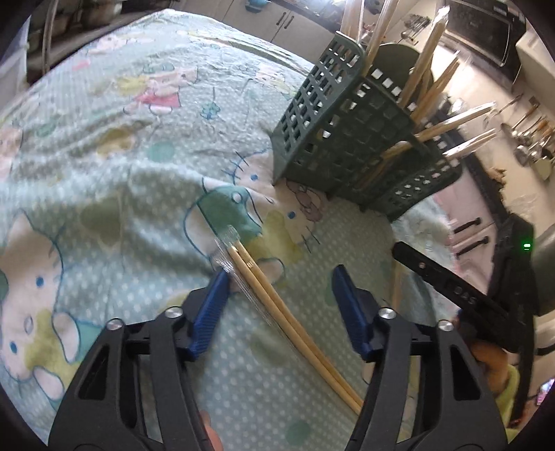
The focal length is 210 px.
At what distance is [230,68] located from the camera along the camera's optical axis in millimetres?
235

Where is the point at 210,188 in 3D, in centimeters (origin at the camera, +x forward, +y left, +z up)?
(13.3, 4.3, 2.1)

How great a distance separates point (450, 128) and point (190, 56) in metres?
0.320

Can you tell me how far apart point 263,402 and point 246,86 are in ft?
0.999

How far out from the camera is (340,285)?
0.349 ft

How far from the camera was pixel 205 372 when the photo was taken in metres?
0.084

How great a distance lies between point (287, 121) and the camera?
0.174 meters

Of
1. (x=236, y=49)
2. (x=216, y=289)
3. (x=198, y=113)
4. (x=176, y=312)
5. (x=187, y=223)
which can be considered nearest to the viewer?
(x=176, y=312)

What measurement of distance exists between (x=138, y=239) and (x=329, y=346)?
135 mm

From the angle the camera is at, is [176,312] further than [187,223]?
No

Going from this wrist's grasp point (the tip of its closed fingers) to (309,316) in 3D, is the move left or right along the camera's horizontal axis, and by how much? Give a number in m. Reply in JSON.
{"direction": "right", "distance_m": 0.022}

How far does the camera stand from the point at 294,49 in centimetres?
123.6

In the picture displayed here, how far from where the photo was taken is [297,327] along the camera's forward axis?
0.119m

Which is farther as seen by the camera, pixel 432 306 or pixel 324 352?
pixel 432 306

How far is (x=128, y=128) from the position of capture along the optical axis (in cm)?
12.2

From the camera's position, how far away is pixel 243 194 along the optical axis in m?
0.145

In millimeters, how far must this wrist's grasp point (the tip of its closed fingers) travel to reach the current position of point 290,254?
21

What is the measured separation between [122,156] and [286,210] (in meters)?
0.127

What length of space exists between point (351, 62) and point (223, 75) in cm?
18.5

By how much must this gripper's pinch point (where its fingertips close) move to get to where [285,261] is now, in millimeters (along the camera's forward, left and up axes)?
(8, -6, 9)

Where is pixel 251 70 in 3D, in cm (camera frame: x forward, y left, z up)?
(26.0, 3.8, 22.3)

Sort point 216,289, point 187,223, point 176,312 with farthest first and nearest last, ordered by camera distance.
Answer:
point 187,223, point 216,289, point 176,312

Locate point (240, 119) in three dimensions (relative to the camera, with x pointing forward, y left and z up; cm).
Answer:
(18.8, 3.5, 9.9)

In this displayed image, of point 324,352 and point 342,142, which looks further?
point 342,142

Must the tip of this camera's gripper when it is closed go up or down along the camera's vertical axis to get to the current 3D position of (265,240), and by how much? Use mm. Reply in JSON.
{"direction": "up", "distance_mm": 23}

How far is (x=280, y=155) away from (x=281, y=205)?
0.146ft

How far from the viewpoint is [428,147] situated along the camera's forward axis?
0.478 ft
